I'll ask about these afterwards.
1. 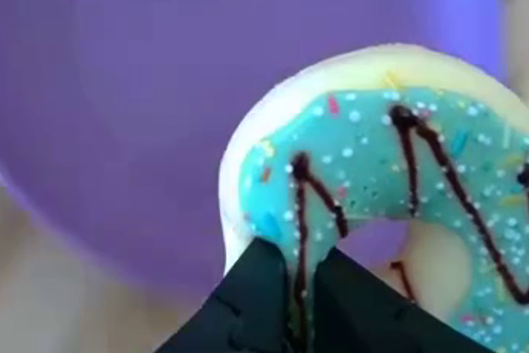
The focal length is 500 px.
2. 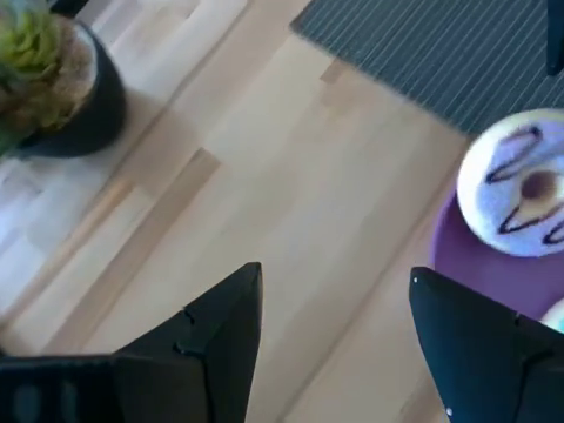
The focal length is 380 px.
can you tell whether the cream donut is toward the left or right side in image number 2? right
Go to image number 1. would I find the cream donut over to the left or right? right
